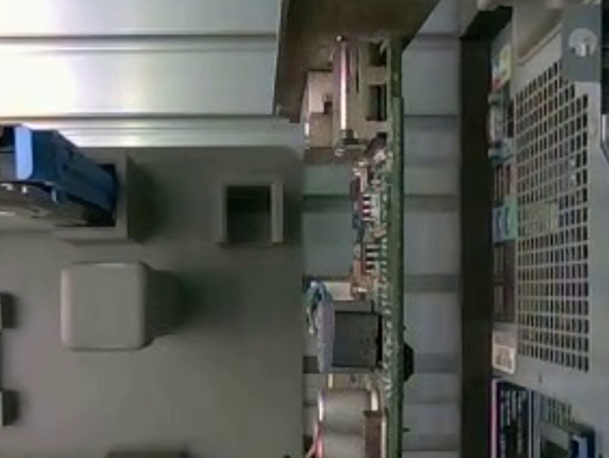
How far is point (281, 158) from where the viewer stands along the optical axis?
420 mm

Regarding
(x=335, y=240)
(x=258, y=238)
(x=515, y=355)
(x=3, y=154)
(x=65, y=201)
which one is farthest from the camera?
(x=335, y=240)

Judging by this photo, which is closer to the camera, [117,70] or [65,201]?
[65,201]

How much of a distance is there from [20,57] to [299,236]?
0.165 m

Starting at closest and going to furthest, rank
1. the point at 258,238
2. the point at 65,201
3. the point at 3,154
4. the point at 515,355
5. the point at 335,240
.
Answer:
the point at 3,154 < the point at 65,201 < the point at 515,355 < the point at 258,238 < the point at 335,240

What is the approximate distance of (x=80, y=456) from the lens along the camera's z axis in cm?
40.6

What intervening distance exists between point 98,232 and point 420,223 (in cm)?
15.5

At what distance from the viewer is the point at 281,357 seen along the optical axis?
414 mm

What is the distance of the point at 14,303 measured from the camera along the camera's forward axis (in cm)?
41.0

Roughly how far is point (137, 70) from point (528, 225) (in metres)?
0.204

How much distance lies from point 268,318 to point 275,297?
11mm

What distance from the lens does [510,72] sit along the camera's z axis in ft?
1.247

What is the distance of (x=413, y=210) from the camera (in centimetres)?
42.4

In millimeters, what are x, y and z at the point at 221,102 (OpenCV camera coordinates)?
(-41, -61, 427)

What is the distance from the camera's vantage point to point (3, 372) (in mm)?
408

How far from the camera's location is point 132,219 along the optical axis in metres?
0.385

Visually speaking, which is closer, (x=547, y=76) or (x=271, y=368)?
(x=547, y=76)

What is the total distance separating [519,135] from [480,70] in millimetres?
57

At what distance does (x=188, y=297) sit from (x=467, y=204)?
0.141 meters

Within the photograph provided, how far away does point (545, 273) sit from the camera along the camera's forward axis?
330mm

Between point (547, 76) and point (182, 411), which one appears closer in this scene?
point (547, 76)

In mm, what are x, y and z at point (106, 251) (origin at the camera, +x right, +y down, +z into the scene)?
(-96, 11, 413)

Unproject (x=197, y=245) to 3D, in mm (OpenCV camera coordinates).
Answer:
(-52, 8, 416)
